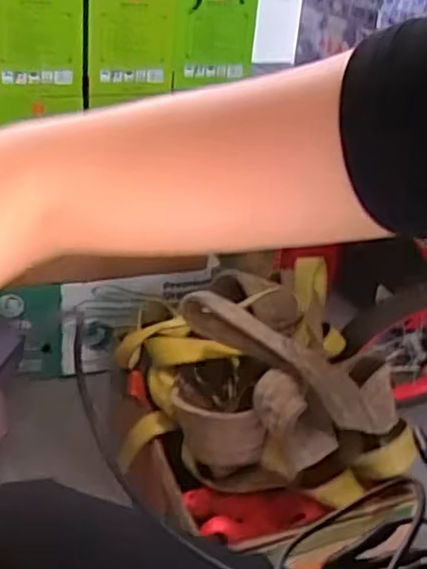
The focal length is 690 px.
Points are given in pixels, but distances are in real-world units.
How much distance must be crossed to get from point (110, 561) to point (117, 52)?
127.1 centimetres

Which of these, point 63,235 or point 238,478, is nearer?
point 63,235

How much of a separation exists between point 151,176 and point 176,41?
4.602 feet

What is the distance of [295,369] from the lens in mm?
966

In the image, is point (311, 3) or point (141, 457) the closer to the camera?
point (141, 457)

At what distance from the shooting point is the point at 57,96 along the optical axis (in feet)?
5.117

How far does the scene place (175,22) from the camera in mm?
1532

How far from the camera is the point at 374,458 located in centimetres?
105.2

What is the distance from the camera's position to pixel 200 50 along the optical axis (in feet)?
5.341

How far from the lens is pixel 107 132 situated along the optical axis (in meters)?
0.295

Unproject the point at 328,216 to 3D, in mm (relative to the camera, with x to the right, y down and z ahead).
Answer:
(45, -27, 266)

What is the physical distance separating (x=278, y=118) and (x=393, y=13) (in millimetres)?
1530

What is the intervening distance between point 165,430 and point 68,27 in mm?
901

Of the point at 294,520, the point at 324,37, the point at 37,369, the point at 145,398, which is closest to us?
the point at 294,520

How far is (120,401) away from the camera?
3.941ft

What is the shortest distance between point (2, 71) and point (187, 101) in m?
1.351

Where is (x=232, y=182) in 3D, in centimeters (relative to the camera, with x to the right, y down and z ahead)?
(0.8, -4.0, 26.9)

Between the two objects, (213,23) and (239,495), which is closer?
(239,495)

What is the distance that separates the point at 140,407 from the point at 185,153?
0.955 m

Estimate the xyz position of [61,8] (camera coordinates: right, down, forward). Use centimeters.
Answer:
(-32.4, -58.9, 143.2)

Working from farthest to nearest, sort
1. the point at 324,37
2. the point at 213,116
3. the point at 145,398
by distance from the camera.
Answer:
the point at 324,37 → the point at 145,398 → the point at 213,116

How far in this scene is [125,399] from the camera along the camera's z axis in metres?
1.202

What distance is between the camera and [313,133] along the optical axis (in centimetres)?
25.1
